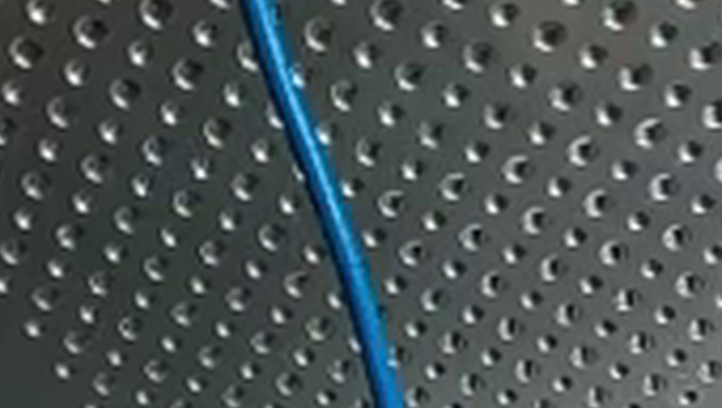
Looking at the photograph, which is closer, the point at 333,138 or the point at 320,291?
the point at 333,138

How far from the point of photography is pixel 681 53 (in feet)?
1.186

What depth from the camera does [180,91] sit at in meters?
0.376

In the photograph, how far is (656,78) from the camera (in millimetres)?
367

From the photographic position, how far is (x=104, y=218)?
403mm

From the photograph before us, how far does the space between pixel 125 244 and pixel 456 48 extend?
12.4 centimetres

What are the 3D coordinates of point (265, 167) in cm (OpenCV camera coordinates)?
(-2.9, -1.1, 38.9)

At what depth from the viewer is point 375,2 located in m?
0.357

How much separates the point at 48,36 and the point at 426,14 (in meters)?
0.105

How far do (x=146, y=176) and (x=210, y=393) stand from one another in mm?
88

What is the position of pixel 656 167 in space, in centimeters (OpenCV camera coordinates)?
(8.9, -1.1, 38.3)

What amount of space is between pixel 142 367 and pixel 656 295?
0.576ft

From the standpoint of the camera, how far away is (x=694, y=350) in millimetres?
424

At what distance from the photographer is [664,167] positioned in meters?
0.383

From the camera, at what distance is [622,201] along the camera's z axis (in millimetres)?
391

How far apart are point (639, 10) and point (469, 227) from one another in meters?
0.086

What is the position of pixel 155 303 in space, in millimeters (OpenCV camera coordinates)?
(-68, 33, 423)

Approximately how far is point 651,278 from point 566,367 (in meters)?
0.046

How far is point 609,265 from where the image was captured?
1.331ft

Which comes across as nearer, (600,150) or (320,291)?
(600,150)
